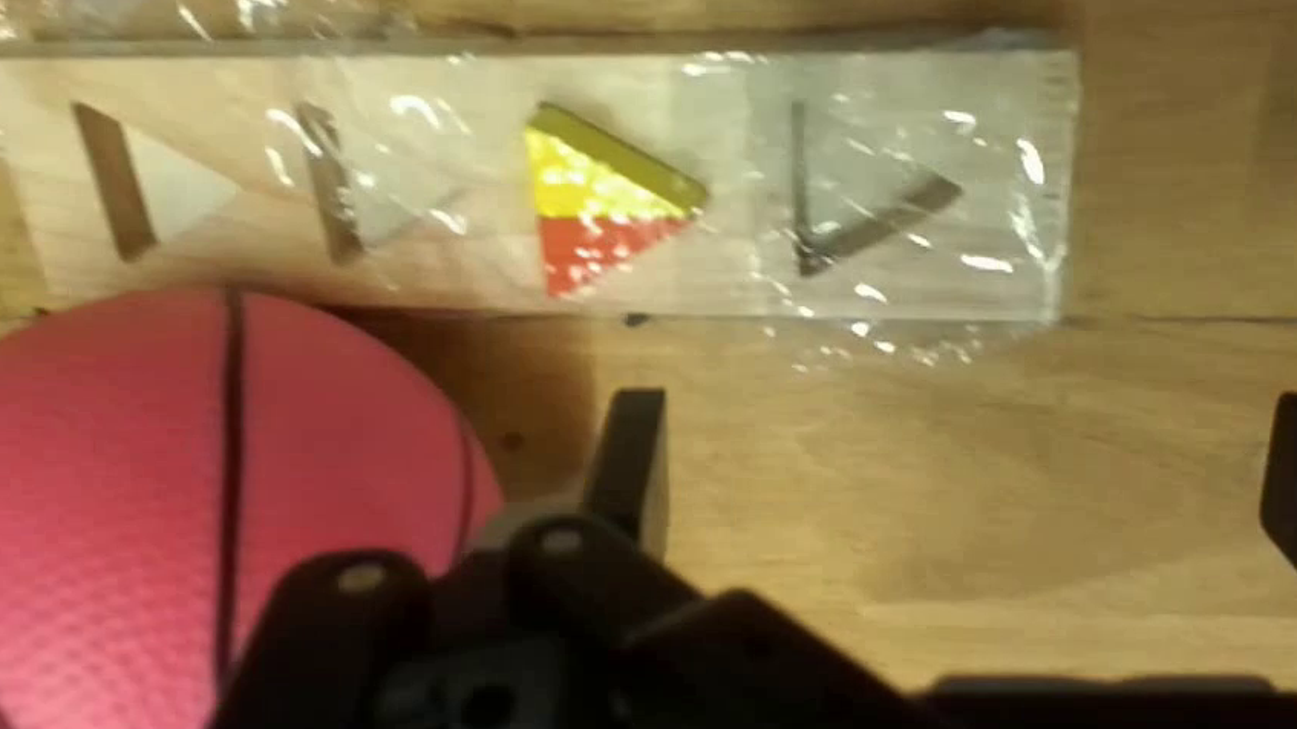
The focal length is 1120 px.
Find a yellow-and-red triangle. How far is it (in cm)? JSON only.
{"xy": [604, 207], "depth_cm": 20.5}
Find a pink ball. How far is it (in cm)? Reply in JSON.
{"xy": [81, 513], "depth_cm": 17.2}
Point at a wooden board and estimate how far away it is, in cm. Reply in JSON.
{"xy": [489, 256], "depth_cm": 22.7}
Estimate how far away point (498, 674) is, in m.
0.113
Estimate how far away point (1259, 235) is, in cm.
21.9
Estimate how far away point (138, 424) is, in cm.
18.2
